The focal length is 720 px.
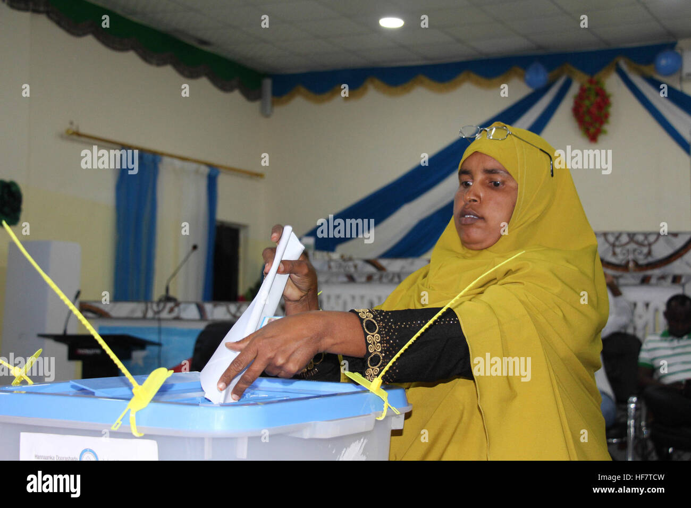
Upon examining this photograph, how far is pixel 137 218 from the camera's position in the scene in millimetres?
6078

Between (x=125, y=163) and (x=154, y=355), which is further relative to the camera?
(x=125, y=163)

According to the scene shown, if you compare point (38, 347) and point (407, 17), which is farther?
point (407, 17)

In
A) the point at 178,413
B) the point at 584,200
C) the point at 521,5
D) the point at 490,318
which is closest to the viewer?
the point at 178,413

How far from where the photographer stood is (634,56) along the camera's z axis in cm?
640

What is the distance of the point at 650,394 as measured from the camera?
143 inches

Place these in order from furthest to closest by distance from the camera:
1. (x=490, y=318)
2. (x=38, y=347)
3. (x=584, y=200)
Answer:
(x=584, y=200)
(x=38, y=347)
(x=490, y=318)

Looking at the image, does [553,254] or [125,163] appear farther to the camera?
[125,163]

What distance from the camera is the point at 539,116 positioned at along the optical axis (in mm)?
6695

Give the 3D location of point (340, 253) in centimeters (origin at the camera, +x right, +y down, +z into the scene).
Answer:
(-5, -1, 734)

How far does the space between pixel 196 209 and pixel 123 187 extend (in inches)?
36.8

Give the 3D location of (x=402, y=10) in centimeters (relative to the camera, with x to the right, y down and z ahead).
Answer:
(46, -196, 578)

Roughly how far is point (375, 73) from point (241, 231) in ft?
7.15

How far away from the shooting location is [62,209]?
5.45m

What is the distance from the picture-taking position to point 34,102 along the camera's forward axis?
17.2 ft

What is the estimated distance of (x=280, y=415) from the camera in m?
0.67

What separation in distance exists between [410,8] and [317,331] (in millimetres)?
5382

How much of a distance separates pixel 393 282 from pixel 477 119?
8.92 ft

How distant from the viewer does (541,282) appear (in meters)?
1.03

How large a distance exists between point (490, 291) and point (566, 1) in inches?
201

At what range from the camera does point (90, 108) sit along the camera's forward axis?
18.8 feet

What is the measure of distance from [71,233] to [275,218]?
8.75 feet

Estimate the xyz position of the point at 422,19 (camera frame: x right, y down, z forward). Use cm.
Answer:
(65, -197, 603)
